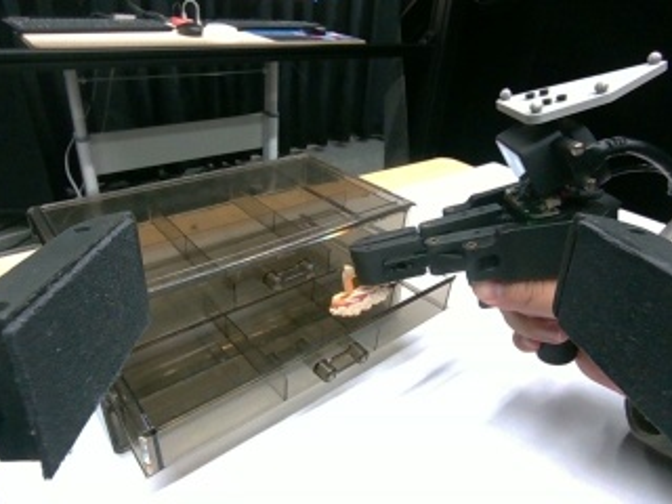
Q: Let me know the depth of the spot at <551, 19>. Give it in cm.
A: 108.3 cm
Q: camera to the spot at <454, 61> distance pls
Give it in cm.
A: 141.3 cm
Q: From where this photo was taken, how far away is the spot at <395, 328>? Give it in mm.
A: 308 mm
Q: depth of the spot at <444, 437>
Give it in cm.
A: 28.9 cm
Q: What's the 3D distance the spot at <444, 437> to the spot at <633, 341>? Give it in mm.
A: 233 mm
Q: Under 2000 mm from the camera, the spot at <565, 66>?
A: yes
